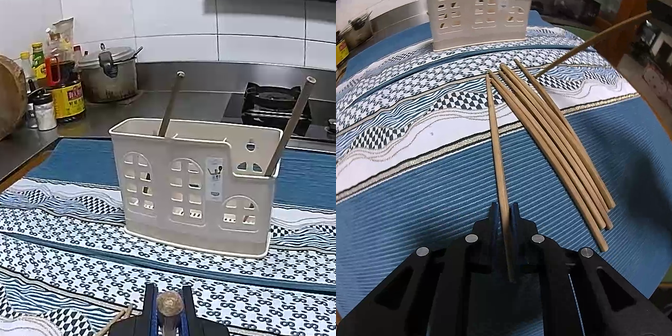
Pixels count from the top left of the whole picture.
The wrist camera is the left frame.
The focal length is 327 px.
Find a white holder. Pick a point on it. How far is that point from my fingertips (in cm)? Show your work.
Where the fingertips would meet: at (166, 303), depth ≈ 12.9 cm
White holder: at (197, 193), depth ≈ 36.1 cm
Forward = object depth - fingertip depth = 36.1 - 12.9 = 23.2 cm
Right of the fingertips ≈ 3.7 cm
Down from the fingertips ≈ -6.0 cm
Distance = sqrt(forward^2 + right^2 + down^2) = sqrt(23.2^2 + 3.7^2 + (-6.0)^2) = 24.2 cm
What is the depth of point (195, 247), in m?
0.402
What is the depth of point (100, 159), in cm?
64.7
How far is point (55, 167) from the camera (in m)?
0.646
